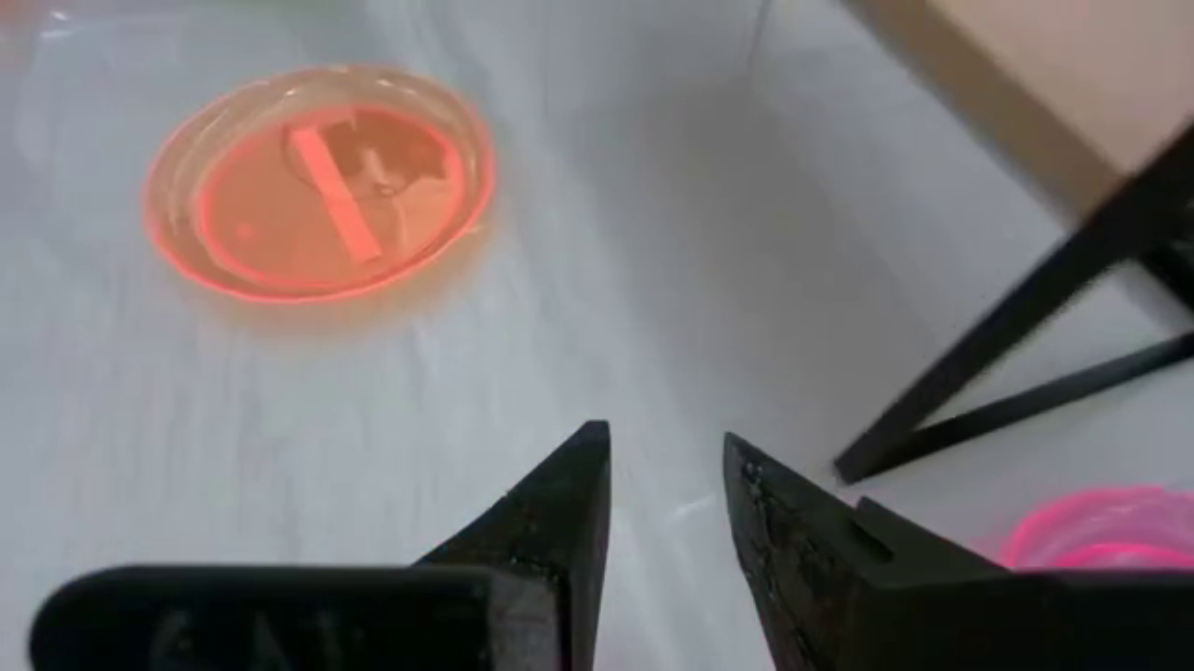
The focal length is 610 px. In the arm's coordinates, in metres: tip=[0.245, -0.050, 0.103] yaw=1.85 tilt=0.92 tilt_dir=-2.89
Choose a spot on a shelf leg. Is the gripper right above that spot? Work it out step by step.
Shelf leg: at (987, 342)
Where the gripper would land: (618, 571)
Offset right in the picture: about 0.086 m
Offset up in the picture: about 0.036 m
Picture right, in the arm's axes = (cos(yaw), sin(yaw)) = (cos(1.85), sin(1.85)) = (-0.276, 0.961)
Picture up, in the arm's axes = (-sin(yaw), cos(yaw)) = (-0.961, -0.276)
Move = offset right * picture right + offset up * picture up = 0.086 * (-0.276, 0.961) + 0.036 * (-0.961, -0.276) = (-0.058, 0.073) m
Goal = tip + move = (0.245, -0.050) + (-0.058, 0.073) = (0.187, 0.023) m
Distance to move = sqrt((-0.058)^2 + 0.073^2) = 0.093 m
Lined up (within 0.02 m)? 0.093 >= 0.02, so no
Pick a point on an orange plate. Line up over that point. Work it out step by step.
Orange plate: at (321, 181)
Where the gripper would land: (618, 571)
Offset right in the picture: about -0.140 m
Offset up in the picture: about 0.173 m
Picture right, in the arm's axes = (cos(yaw), sin(yaw)) = (cos(1.85), sin(1.85)) = (-0.276, 0.961)
Picture up, in the arm's axes = (-sin(yaw), cos(yaw)) = (-0.961, -0.276)
Move = offset right * picture right + offset up * picture up = -0.140 * (-0.276, 0.961) + 0.173 * (-0.961, -0.276) = (-0.128, -0.182) m
Goal = tip + move = (0.245, -0.050) + (-0.128, -0.182) = (0.117, -0.232) m
Distance to move = sqrt((-0.128)^2 + (-0.182)^2) = 0.223 m
Lined up before moving (within 0.02 m)? 0.223 >= 0.02, so no
